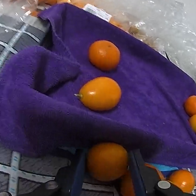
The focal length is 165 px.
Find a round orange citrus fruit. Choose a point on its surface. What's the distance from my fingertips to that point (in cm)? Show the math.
Where the fingertips would meet: pixel (107, 154), depth ≈ 13.1 cm
Round orange citrus fruit: pixel (106, 161), depth ≈ 11.3 cm
Forward = object depth − fingertip depth = 11.3 − 13.1 = -1.8 cm
Right of the fingertips ≈ 0.0 cm
Down from the fingertips ≈ 0.1 cm
Total distance = √(forward² + right² + down²) = √((-1.8)² + 0.0² + 0.1²) = 1.8 cm
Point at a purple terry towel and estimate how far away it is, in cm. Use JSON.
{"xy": [136, 92], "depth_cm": 23.0}
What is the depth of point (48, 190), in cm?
7.0
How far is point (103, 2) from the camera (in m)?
0.31
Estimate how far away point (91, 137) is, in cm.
11.9
